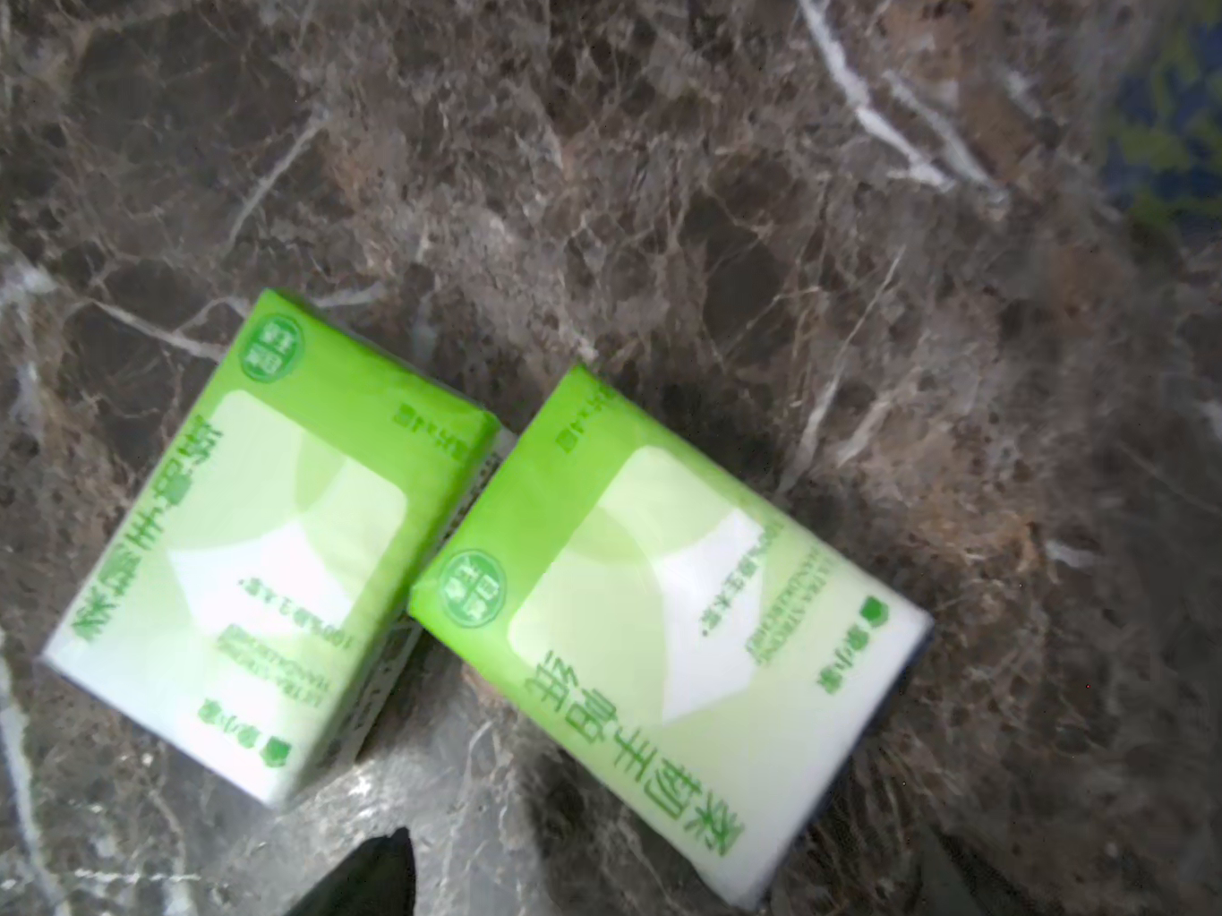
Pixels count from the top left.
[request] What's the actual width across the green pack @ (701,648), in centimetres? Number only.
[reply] 4.9
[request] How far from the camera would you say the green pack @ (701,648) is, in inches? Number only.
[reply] 3.7
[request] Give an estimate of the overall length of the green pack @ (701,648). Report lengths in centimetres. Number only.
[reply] 7.0
